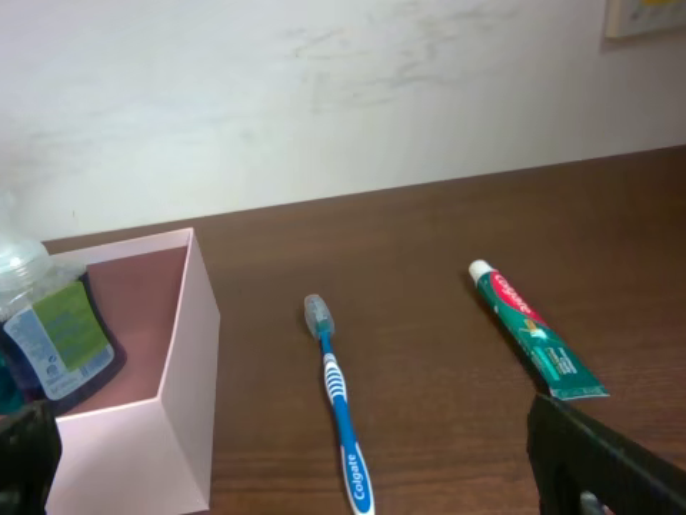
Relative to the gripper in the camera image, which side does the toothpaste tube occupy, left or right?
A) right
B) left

A) right

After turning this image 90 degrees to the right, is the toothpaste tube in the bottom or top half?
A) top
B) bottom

B) bottom

